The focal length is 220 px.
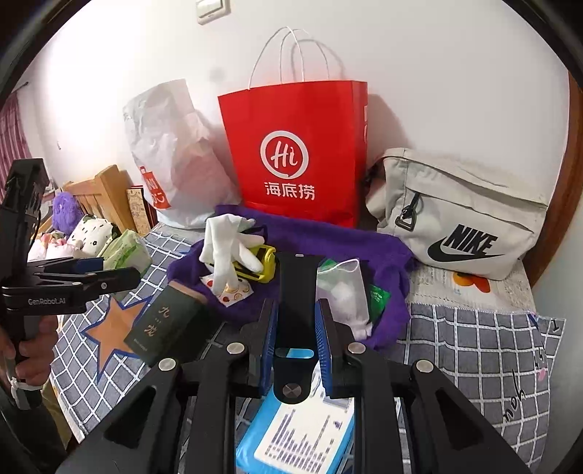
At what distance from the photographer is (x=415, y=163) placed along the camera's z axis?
28.0cm

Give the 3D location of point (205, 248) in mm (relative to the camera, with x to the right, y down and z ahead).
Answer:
(-127, 0, 295)

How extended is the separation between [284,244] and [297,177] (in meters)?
0.123

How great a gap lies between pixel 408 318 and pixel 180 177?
43.1 cm

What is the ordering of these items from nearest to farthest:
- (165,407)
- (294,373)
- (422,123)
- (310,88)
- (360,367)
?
1. (165,407)
2. (360,367)
3. (294,373)
4. (310,88)
5. (422,123)

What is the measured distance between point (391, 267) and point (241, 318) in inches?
8.62

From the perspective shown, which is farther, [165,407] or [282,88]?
[282,88]

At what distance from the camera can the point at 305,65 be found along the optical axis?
31.9cm

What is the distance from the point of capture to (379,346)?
215 millimetres

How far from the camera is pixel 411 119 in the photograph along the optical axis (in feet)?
1.052

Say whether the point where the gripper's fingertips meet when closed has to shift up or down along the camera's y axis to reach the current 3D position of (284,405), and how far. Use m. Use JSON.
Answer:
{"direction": "down", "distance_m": 0.105}

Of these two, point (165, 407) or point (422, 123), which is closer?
point (165, 407)

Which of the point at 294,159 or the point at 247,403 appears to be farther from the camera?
the point at 294,159

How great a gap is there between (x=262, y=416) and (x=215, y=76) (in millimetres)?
606

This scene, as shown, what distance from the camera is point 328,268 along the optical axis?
1.124ft

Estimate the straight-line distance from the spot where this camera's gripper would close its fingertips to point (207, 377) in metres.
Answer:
0.078

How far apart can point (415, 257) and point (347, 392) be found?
33.2 cm

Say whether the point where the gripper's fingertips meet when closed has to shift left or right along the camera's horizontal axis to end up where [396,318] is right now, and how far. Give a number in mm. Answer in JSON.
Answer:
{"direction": "right", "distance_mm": 121}

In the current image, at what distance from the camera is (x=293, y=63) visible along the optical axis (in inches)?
12.67

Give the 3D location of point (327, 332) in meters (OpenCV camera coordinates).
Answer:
(0.012, 0.034, 0.085)

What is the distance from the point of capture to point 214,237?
29.1 centimetres

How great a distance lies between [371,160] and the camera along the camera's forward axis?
39.9 centimetres

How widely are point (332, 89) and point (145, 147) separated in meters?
0.341

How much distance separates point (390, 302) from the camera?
0.269m

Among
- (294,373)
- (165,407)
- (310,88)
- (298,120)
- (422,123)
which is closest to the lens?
(165,407)

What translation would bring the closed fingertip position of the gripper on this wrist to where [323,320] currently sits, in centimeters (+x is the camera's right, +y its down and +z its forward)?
(1.1, -0.5, -3.4)

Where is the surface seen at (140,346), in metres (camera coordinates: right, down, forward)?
(-0.191, 0.120, 0.207)
